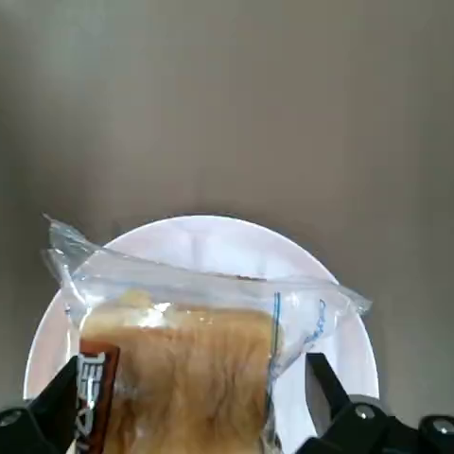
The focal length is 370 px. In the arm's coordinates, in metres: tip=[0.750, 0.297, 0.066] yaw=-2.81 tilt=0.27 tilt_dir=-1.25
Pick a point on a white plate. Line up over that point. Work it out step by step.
White plate: at (212, 246)
Where the gripper would land: (202, 356)
Offset right in the image: about 0.003 m
Offset up in the image: about 0.052 m
Image right, in the arm's axes = (cos(yaw), sin(yaw)) = (cos(-2.81), sin(-2.81)) = (-0.946, -0.326)
Image up, in the arm's axes = (-sin(yaw), cos(yaw)) = (0.326, -0.946)
Move = offset right * image right + offset up * image up = 0.003 * (-0.946, -0.326) + 0.052 * (0.326, -0.946) = (0.014, -0.050) m
Goal = tip + move = (0.750, 0.297) + (0.014, -0.050) = (0.764, 0.247) m
Distance to move = sqrt(0.014^2 + (-0.050)^2) = 0.052 m
Lined up already (within 0.02 m)? 0.052 >= 0.02, so no
